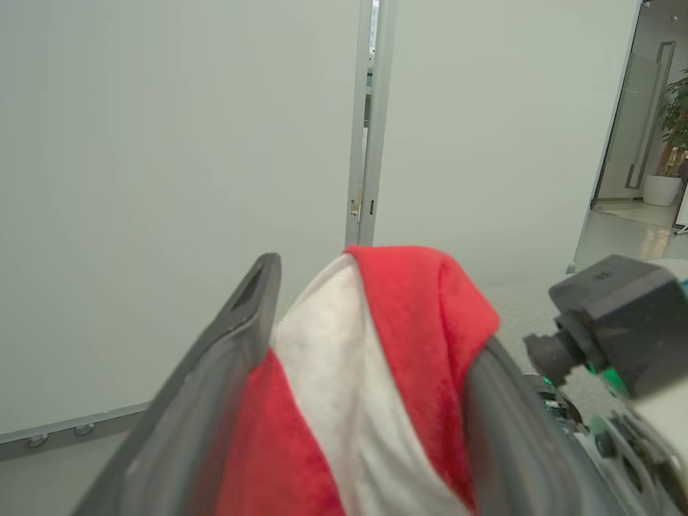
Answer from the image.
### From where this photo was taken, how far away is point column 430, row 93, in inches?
Approximately 32.9 in

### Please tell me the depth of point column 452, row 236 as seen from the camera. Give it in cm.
Approximately 102.7 cm

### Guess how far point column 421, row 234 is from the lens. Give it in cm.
Approximately 96.3 cm

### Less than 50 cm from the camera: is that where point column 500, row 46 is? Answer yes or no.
No

